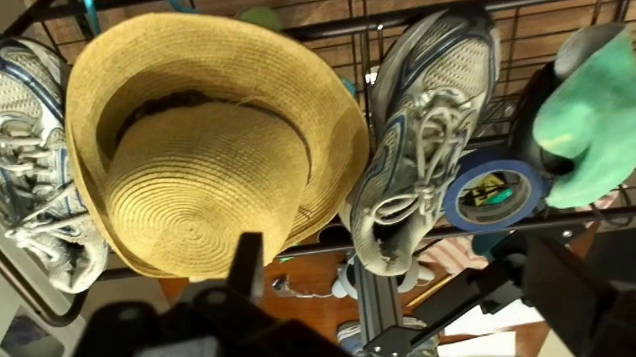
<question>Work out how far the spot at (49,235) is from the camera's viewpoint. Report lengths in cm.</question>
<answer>In this image, the depth of the spot at (49,235) is roughly 47.6 centimetres.</answer>
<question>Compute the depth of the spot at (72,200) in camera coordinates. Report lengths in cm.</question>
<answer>From the lens, the spot at (72,200) is about 46.4 centimetres away.</answer>
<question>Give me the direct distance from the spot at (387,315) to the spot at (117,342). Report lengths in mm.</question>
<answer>From the spot at (387,315) to the spot at (117,342) it is 761 millimetres.</answer>
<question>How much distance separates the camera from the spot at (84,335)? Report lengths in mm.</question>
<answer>The spot at (84,335) is at a depth of 97 millimetres.</answer>
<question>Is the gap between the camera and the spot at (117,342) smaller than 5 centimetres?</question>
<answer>No.</answer>
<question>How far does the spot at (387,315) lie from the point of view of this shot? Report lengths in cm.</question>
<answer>The spot at (387,315) is at a depth of 81.3 centimetres.</answer>
